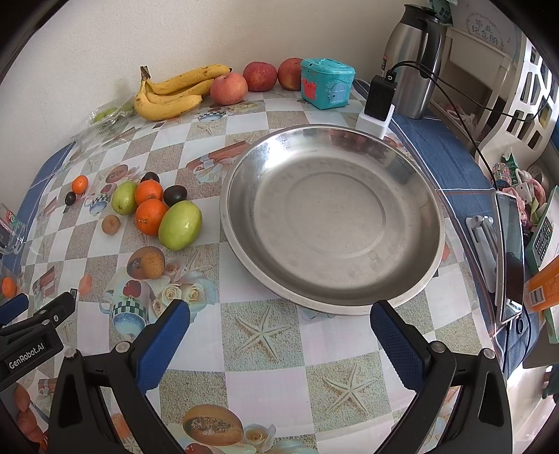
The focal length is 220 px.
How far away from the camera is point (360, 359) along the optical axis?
0.501 ft

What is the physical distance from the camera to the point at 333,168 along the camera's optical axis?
25.6 cm

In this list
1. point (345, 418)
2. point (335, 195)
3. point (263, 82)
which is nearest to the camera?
point (345, 418)

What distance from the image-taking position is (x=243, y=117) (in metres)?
0.318

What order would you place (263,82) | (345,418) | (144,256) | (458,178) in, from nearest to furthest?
(345,418)
(144,256)
(458,178)
(263,82)

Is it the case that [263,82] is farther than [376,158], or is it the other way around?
[263,82]

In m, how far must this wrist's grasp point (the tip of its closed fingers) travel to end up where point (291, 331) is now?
0.057

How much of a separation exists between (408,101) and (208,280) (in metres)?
0.492

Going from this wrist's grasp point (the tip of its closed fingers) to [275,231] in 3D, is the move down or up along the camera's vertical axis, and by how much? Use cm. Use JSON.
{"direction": "up", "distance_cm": 4.5}

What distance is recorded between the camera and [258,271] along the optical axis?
16.0 centimetres

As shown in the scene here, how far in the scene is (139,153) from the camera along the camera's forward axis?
0.956ft

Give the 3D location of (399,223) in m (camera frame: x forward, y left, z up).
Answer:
(0.214, -0.137, 0.019)

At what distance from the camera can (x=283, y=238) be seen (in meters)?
0.209

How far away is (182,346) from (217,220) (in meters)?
0.134

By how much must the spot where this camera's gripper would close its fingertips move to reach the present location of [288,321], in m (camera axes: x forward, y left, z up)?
(0.043, -0.007, -0.033)

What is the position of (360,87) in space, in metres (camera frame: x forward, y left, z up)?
(0.400, -0.200, 0.375)

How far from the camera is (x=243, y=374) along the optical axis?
15.0cm

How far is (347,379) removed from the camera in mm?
145

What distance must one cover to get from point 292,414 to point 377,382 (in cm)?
7.6

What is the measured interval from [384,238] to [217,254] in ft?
0.568

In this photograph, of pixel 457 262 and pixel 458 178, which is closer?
pixel 457 262

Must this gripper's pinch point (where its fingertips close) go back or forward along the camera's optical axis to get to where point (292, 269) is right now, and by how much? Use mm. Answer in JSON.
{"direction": "forward", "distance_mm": 64}

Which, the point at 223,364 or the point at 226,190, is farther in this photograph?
the point at 226,190

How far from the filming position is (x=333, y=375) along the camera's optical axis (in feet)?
0.483

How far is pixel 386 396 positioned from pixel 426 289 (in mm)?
113

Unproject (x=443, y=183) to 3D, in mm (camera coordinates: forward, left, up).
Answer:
(248, -251, 86)

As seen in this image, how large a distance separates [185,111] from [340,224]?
36.8 cm
